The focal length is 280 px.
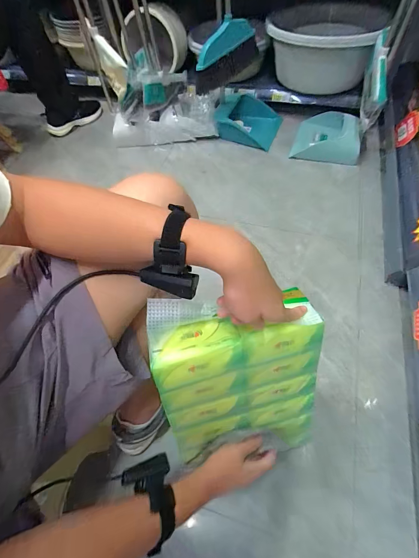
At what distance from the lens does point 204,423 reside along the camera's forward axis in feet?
1.58

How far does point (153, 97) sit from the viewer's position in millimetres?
1074

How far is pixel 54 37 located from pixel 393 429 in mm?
1806

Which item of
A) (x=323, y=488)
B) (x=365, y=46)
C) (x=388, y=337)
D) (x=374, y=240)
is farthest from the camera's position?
(x=365, y=46)

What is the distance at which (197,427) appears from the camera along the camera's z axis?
1.583 ft

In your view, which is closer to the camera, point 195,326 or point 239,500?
point 195,326

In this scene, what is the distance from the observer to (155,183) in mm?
390

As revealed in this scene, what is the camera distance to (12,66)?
1.24 metres

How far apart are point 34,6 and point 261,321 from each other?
4.978 feet

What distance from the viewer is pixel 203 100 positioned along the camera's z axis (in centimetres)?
115.3

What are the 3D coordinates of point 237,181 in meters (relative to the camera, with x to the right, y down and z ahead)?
(0.106, -0.369, 1.069)

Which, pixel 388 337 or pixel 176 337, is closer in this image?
pixel 176 337

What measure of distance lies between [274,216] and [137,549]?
889 mm

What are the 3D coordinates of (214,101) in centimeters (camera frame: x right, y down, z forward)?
(2.1, -73.2, 116.2)

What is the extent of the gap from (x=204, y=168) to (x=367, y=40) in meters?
0.68

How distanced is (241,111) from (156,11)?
44.9 centimetres

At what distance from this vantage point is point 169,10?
3.440 ft

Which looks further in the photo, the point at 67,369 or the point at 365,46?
the point at 365,46

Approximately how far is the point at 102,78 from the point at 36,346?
4.308ft

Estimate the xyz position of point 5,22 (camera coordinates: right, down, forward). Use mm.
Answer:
(-829, -1043, 1144)

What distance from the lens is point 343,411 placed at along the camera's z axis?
2.134 ft

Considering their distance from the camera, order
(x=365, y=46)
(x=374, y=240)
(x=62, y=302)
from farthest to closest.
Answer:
1. (x=365, y=46)
2. (x=374, y=240)
3. (x=62, y=302)

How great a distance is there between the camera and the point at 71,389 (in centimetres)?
38.4
